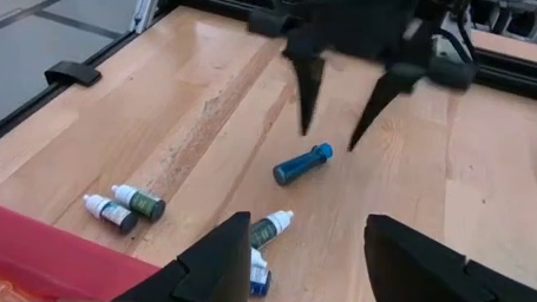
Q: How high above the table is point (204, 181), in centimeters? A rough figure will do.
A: 0 centimeters
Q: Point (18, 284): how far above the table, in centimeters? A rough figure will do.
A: 3 centimeters
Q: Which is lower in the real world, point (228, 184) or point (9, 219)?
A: point (228, 184)
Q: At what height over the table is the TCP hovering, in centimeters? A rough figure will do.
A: 18 centimeters
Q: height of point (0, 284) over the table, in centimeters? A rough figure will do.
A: 4 centimeters
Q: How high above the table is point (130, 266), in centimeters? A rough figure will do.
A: 6 centimeters
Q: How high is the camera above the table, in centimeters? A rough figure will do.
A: 27 centimeters
